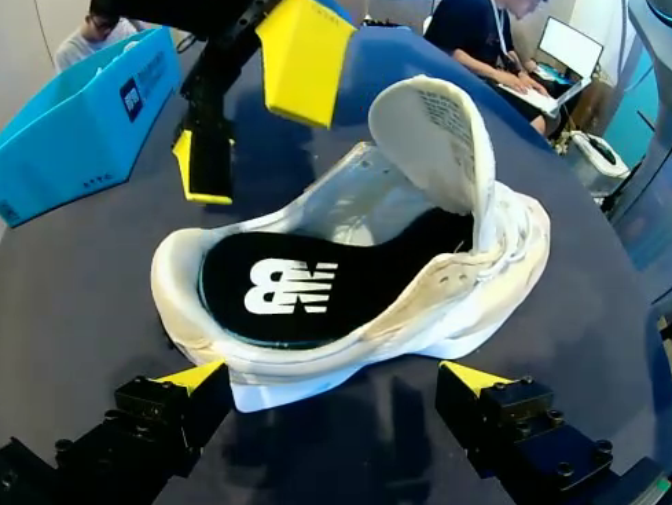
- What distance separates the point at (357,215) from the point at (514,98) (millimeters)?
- 1165 millimeters
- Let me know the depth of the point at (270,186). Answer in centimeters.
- 28.4 centimeters
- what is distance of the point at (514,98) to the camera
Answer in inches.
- 34.7 inches
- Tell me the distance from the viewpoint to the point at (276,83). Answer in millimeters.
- 75 millimeters
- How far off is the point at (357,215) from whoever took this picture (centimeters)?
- 16.5 centimeters
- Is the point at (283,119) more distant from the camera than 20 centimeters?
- Yes
